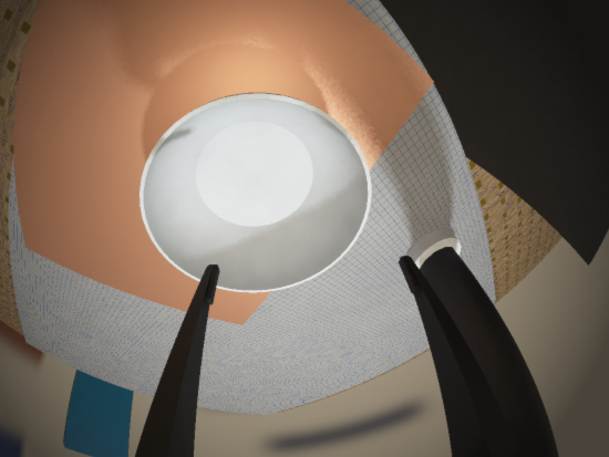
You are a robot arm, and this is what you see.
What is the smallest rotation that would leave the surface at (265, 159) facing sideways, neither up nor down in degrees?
90°
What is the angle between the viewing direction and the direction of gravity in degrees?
40°
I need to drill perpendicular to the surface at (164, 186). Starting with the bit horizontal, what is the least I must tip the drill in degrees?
25°
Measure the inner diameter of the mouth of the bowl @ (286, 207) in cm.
15.1 centimetres
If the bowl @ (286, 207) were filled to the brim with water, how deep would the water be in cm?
5.6 centimetres
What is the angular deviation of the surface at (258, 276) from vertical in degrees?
12°
